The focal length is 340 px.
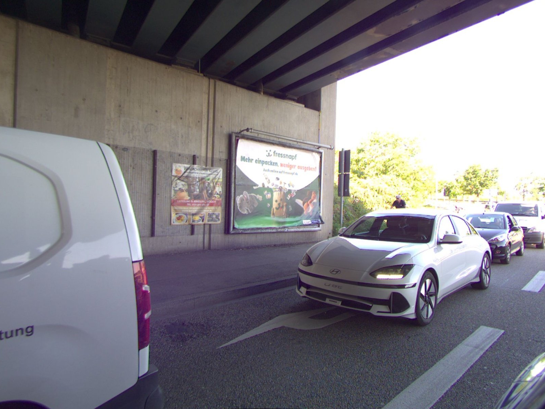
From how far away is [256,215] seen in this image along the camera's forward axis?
9.98 m

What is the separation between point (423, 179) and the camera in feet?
193

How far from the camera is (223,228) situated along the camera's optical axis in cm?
935

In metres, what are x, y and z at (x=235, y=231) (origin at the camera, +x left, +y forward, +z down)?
(1.04, 9.45, 0.73)

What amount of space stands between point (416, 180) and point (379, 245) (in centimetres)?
5437

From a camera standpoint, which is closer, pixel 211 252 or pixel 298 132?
pixel 211 252

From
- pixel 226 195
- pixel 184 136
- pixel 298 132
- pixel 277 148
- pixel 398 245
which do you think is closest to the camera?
pixel 398 245

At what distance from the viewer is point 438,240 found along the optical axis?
501 cm

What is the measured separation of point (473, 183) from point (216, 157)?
5481 centimetres

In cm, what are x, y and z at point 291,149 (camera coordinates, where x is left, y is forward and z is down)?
(-59, 1087, -169)

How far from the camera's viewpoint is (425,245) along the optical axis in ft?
15.5

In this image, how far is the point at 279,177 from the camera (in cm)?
1053

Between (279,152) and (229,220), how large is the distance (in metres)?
2.67

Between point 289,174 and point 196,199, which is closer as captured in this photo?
point 196,199

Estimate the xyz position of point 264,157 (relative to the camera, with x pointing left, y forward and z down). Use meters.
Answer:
(0.24, 10.17, -1.35)

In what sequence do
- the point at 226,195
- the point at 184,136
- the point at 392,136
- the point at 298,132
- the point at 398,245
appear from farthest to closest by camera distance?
the point at 392,136, the point at 298,132, the point at 226,195, the point at 184,136, the point at 398,245

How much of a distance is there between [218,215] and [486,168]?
178ft

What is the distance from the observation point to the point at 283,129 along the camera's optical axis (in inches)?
425

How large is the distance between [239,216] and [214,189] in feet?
3.54

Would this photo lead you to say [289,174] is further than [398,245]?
Yes

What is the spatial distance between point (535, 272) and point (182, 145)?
8848 millimetres

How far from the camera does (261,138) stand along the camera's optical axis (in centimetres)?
999

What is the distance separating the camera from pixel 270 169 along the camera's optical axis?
10.3 meters
